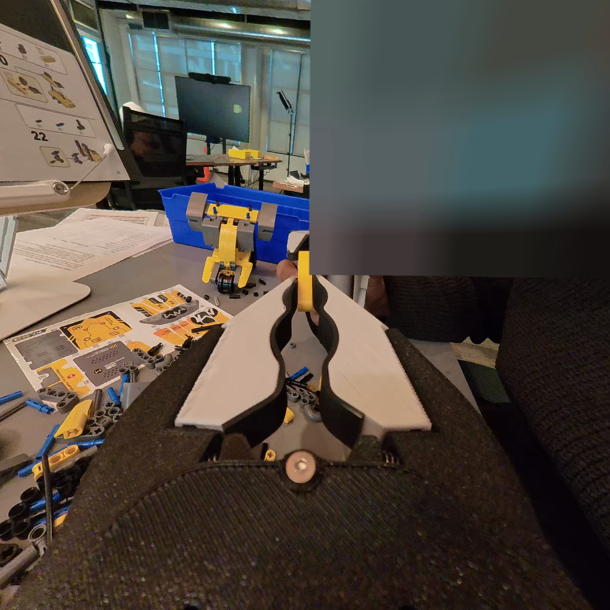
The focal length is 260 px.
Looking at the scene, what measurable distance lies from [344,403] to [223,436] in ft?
0.10

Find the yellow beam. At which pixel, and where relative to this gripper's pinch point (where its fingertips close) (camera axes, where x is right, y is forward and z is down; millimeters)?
(304, 286), offset (0, -18, 5)

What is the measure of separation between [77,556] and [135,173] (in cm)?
41.0

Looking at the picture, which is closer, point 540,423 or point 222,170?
point 540,423

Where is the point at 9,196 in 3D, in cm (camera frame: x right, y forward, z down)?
(-25.2, 21.9, -9.3)

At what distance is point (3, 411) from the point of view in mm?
195

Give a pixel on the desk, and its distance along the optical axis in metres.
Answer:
(138, 277), 0.404 metres

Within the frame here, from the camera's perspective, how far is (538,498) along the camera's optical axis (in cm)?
19.2

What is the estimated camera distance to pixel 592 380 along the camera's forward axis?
14.9cm

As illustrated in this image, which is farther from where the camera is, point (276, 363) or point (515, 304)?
point (515, 304)

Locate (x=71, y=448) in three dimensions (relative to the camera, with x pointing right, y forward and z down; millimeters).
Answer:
(-163, 178, 100)

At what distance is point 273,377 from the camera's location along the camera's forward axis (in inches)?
3.00

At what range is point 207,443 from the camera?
0.06 m

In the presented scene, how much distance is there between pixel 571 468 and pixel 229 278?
1.239ft

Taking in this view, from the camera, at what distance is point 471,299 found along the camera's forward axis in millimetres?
332

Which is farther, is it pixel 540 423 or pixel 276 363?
pixel 540 423

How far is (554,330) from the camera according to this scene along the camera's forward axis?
0.18 m

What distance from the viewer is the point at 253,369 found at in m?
0.08

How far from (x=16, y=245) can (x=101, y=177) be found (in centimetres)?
28.4
